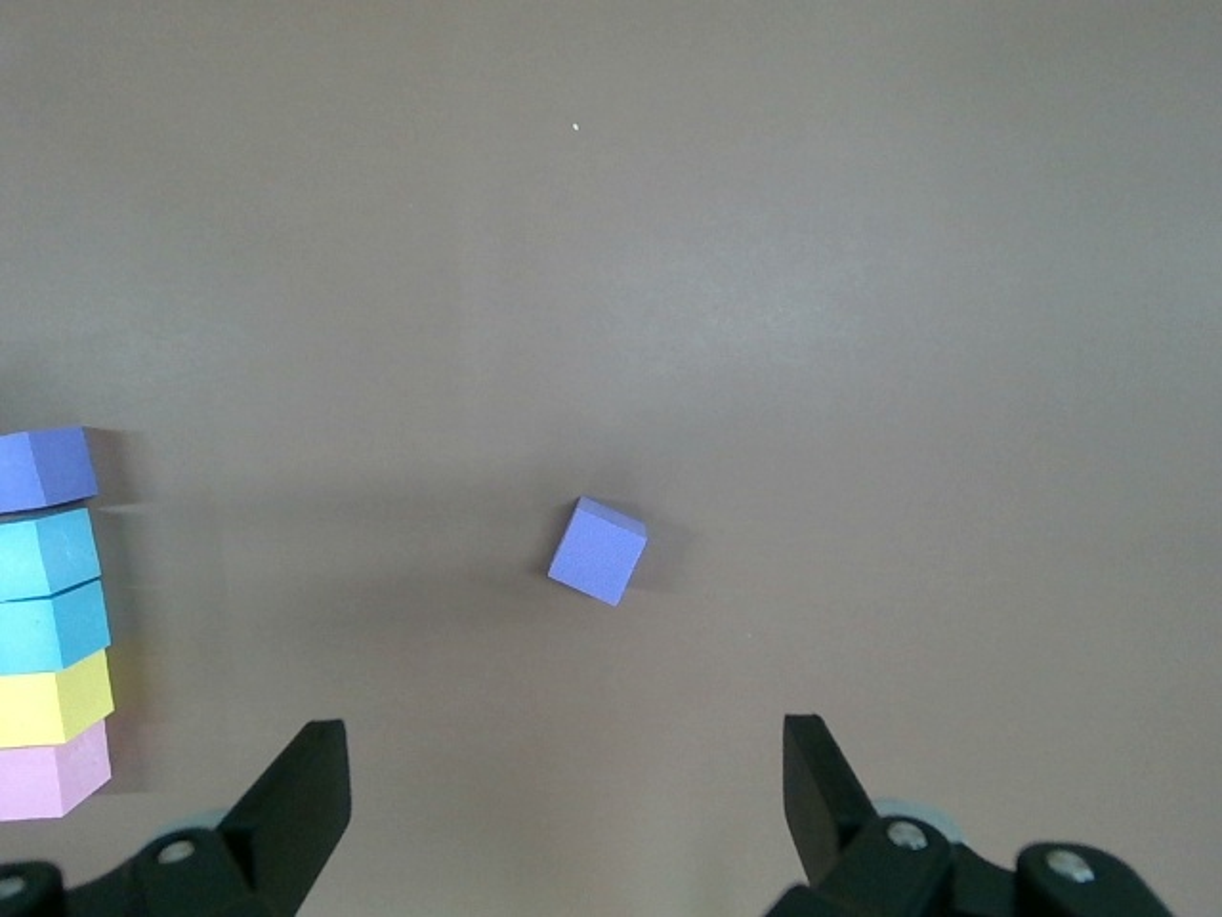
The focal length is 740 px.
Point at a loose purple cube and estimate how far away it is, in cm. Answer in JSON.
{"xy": [596, 553], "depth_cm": 58.1}
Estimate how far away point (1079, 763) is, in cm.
65.9
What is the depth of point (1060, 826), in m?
0.667
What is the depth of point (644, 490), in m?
0.632
